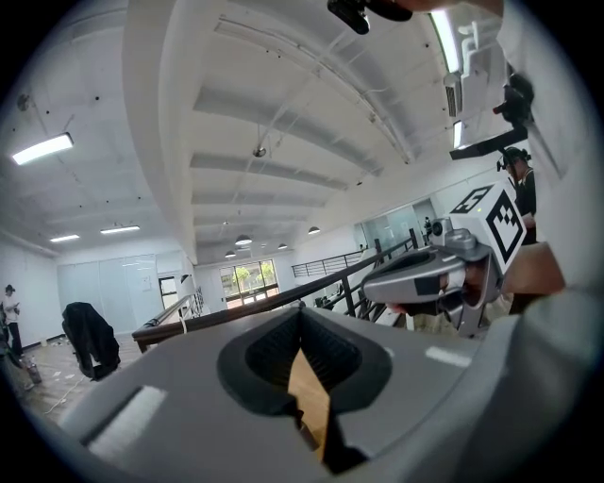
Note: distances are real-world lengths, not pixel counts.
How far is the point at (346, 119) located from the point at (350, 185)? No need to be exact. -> 3.1 m.
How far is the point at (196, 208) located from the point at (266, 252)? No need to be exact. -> 3.4 m.
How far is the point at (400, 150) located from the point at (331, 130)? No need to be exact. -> 2.1 m.
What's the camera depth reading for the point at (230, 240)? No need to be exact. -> 6.2 m.
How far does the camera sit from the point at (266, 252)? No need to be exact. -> 6.2 m.
